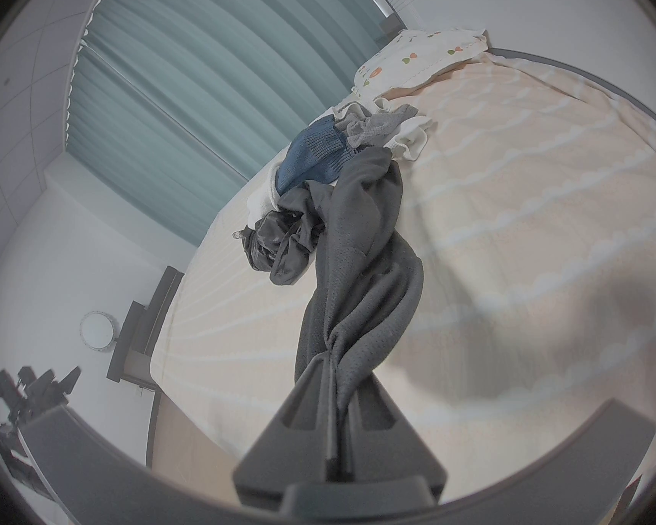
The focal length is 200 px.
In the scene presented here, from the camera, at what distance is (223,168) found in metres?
1.650

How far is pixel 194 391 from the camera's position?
399 mm

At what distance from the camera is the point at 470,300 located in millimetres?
145

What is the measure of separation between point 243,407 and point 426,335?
0.979 feet

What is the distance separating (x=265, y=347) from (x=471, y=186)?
1.213 feet

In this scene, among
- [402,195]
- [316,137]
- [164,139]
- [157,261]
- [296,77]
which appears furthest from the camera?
[157,261]

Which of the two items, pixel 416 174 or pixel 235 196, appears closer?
pixel 416 174

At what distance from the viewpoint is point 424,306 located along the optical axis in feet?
0.565

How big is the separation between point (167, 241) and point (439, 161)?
3.199m

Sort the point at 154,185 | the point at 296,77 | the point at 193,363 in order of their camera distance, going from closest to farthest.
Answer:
the point at 193,363, the point at 296,77, the point at 154,185

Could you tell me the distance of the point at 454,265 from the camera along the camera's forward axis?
16.9 cm

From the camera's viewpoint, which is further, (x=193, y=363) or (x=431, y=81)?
(x=193, y=363)

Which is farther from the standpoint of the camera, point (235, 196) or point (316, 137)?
point (235, 196)

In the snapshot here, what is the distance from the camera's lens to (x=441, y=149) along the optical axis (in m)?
0.250

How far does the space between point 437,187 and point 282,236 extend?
0.274 meters

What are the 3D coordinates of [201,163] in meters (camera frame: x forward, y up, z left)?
(1.590, 0.942, 1.243)

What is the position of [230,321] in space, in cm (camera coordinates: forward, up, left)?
(43.3, -14.0, 23.2)

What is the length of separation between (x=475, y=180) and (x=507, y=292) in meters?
0.142

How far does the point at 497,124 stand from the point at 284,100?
1501 mm

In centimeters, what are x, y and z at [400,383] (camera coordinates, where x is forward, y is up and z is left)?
(15.1, -10.6, -6.3)

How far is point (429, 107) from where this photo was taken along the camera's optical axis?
31.6 centimetres

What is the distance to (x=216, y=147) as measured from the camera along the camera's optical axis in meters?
1.461

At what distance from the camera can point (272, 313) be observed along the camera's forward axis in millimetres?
334
